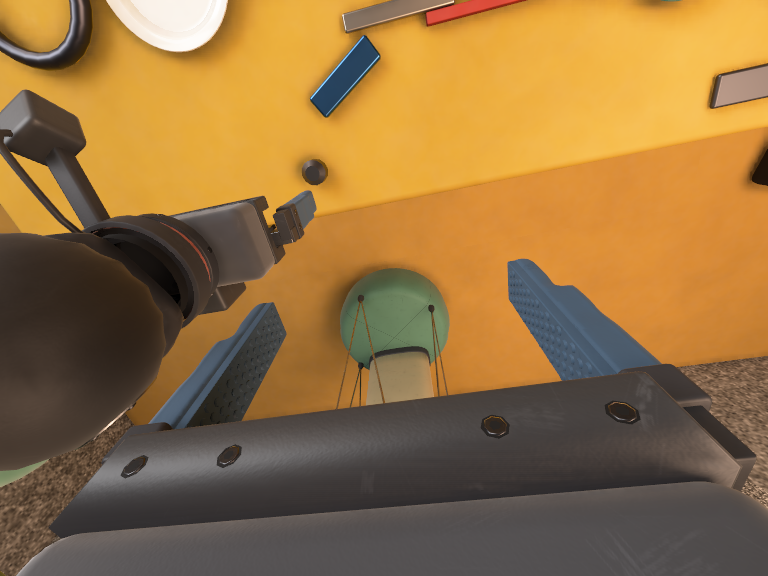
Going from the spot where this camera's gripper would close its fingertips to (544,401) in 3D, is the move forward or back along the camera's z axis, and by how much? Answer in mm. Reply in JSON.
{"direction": "back", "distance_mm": 95}

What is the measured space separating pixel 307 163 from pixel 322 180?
0.037 metres

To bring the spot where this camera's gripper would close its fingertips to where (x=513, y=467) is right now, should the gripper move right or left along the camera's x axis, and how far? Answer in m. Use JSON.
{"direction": "right", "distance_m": 0.017}

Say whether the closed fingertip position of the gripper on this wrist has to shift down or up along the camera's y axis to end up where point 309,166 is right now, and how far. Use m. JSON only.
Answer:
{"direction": "up", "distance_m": 0.219}

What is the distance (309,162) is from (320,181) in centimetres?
3.6

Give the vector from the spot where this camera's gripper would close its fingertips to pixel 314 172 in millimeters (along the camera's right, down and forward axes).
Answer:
(-126, -210, 407)

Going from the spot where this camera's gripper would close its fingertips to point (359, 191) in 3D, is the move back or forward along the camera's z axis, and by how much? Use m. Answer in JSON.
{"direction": "forward", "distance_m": 0.452}

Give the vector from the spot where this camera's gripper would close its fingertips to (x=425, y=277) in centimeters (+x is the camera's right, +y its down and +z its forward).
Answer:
(19.9, -5.7, 138.0)

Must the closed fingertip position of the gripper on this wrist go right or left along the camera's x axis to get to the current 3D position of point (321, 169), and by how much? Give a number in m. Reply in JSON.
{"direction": "left", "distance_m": 0.113}

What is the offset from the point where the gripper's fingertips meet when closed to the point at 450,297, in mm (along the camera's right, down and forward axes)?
(335, 42, 1454)

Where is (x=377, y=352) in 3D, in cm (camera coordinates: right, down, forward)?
(-3.1, 30.6, 150.0)

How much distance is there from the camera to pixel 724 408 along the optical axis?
1500 millimetres

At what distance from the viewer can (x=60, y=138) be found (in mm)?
156

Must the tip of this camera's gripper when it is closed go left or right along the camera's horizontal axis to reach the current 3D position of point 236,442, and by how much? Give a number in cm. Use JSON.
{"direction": "left", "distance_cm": 3.2}

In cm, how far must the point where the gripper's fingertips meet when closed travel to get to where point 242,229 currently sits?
10.6

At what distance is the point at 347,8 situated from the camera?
482 mm

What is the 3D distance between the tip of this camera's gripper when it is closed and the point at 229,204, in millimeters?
143

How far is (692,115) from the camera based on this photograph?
53.1cm

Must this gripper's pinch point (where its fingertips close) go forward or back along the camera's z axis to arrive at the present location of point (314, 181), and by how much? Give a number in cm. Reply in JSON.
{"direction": "forward", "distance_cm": 41.5}

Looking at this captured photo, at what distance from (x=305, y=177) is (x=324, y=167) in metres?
0.039
